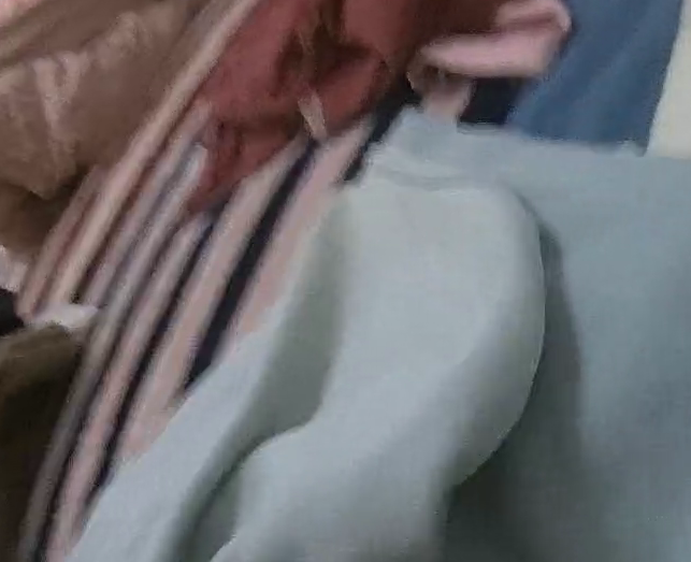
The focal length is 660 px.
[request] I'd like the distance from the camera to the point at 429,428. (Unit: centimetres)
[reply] Depth: 12 centimetres.
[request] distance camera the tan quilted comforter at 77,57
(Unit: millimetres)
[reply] Roughly 807 millimetres.
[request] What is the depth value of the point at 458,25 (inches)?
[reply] It's about 11 inches away.
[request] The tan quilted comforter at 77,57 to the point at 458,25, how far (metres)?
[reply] It comes to 0.70 metres.
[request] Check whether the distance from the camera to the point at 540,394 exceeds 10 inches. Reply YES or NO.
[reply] NO
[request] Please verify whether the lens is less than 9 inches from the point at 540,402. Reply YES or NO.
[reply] YES
